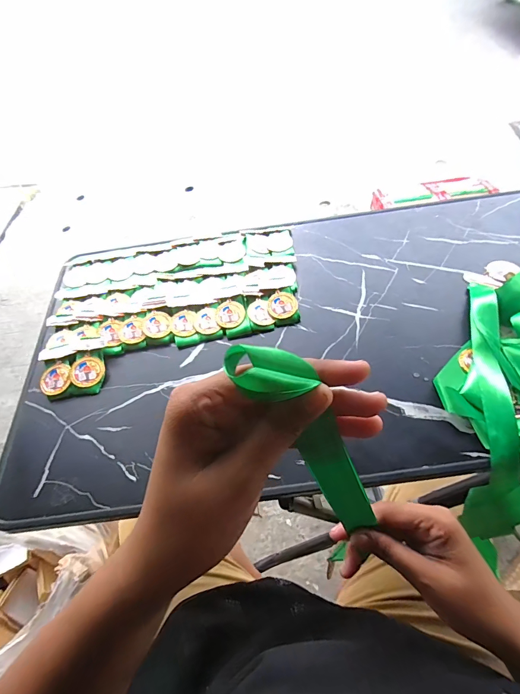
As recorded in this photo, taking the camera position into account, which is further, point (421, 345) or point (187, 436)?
point (421, 345)

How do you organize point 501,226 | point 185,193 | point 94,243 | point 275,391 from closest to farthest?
point 275,391 < point 501,226 < point 94,243 < point 185,193

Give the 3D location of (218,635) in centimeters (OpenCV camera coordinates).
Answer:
(-4.3, 29.9, 37.5)

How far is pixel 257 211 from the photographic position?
1.912m

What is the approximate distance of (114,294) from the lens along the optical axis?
0.494 meters

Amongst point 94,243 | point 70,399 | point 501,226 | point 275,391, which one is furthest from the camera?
point 94,243

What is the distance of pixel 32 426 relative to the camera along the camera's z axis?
15.64 inches

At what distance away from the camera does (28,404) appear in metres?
0.412

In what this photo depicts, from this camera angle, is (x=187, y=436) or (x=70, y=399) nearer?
(x=187, y=436)

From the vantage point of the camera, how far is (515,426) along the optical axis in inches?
13.21

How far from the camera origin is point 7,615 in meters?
0.442

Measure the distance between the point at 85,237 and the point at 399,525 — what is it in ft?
6.491

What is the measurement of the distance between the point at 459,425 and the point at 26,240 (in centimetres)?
214.3

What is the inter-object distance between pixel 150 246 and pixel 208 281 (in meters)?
0.124

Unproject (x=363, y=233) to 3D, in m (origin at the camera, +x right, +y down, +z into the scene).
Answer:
(0.152, -0.167, 0.529)

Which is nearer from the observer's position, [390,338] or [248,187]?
[390,338]

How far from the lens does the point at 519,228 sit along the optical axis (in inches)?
20.13

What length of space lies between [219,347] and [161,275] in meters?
0.149

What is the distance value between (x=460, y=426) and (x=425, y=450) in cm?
4.4

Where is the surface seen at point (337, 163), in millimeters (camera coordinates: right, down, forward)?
(467, -1104, 2174)

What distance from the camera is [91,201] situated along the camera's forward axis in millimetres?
2006

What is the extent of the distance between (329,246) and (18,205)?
88.24 inches

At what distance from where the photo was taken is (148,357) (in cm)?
44.3
